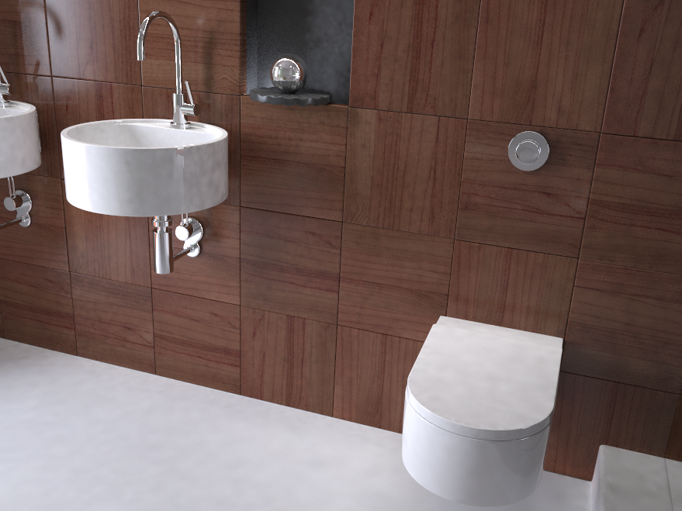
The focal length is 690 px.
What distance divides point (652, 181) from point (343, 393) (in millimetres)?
1056

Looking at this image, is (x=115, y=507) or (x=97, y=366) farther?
(x=97, y=366)

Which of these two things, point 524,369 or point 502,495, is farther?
point 524,369

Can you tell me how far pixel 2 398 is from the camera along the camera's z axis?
7.06 ft

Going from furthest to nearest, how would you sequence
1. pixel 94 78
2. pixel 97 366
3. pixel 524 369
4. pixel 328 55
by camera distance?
pixel 97 366, pixel 94 78, pixel 328 55, pixel 524 369

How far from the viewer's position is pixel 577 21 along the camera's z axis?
155 centimetres

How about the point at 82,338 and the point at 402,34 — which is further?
the point at 82,338

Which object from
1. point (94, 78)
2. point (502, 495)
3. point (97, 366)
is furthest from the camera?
point (97, 366)

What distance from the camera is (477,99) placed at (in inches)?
66.3

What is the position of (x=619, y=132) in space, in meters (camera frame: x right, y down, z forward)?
(0.65, -0.29, 1.59)

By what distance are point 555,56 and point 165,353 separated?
4.92 feet

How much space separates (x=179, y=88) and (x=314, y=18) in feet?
1.37

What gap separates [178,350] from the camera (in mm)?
2256

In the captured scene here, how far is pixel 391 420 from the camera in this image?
2065 millimetres

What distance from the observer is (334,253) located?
1953 millimetres

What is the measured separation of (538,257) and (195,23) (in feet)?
3.65

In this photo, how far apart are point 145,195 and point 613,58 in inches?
44.5

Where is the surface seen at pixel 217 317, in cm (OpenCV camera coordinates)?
(-39, 19, 216)

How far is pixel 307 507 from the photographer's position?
1.75 m

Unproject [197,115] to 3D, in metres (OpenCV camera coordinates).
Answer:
(-0.41, -0.40, 1.96)

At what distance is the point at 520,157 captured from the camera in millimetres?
1660

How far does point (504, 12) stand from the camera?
1600 mm

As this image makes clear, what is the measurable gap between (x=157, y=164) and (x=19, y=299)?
1123mm
